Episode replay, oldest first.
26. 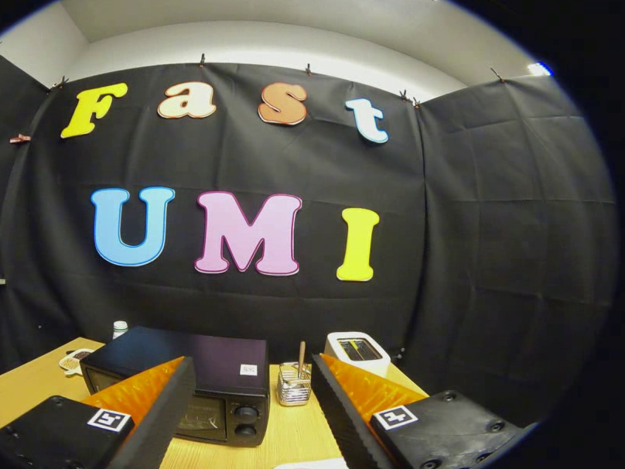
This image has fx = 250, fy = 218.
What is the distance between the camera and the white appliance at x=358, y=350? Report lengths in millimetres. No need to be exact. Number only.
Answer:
551
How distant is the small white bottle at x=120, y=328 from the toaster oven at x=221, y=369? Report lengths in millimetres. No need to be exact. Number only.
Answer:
337
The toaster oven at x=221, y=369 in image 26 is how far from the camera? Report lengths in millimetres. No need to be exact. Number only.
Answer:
349
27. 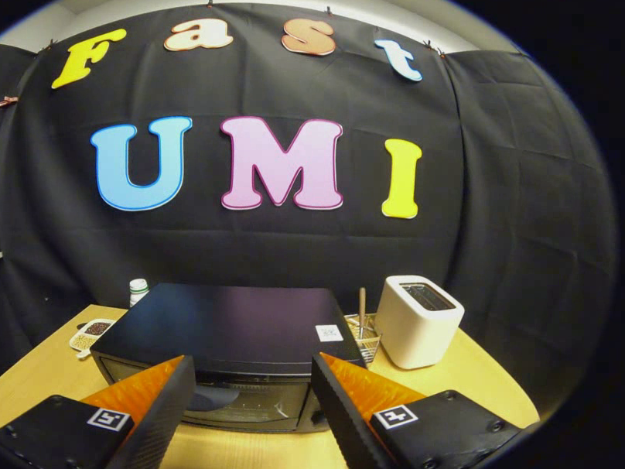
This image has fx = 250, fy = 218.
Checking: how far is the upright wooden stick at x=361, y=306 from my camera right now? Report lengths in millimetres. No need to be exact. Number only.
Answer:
555
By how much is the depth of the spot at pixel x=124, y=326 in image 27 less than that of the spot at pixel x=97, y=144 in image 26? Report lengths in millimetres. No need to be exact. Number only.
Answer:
439
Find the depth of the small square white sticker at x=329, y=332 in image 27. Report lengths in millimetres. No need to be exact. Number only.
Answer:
301
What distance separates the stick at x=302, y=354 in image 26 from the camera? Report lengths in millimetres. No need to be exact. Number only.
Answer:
599
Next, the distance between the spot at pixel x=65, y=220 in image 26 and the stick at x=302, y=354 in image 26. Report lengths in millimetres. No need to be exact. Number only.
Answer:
1019
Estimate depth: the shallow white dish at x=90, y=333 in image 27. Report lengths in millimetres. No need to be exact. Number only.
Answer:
387
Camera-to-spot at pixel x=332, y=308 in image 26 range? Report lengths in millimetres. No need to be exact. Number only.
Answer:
941
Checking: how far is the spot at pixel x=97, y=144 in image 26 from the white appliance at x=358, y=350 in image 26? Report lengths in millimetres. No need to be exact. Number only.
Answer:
1233
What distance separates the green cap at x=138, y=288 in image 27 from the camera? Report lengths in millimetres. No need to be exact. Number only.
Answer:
396
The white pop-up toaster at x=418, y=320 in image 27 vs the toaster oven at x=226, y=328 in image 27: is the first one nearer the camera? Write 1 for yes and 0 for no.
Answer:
0
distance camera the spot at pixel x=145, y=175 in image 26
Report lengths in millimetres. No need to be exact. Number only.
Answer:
755
